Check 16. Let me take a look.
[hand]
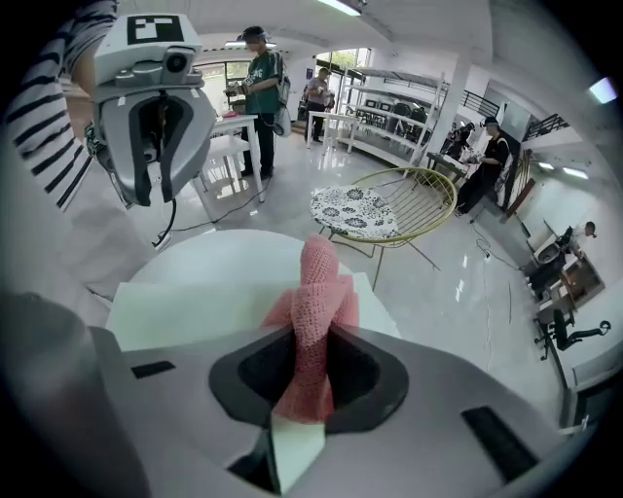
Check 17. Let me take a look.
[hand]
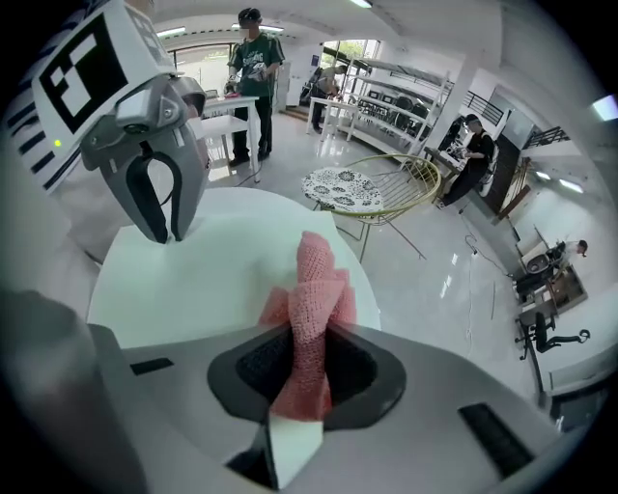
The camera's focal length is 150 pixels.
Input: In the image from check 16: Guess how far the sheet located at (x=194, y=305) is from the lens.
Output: 16.2 cm
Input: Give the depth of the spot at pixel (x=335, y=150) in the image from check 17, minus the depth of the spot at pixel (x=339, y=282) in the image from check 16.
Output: 203.8 cm
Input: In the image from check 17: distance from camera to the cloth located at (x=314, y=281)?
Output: 10.0 cm
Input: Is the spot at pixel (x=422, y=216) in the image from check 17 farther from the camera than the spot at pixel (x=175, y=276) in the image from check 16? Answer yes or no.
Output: Yes
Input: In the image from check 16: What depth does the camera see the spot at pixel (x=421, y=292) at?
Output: 95.6 cm
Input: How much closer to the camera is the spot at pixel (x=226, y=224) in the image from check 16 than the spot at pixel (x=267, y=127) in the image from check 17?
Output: 28.9 cm
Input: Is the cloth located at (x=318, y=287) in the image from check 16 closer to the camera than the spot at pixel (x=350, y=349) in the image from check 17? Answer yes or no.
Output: No
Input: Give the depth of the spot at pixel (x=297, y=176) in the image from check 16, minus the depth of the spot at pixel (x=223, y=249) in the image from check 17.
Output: 165.9 cm
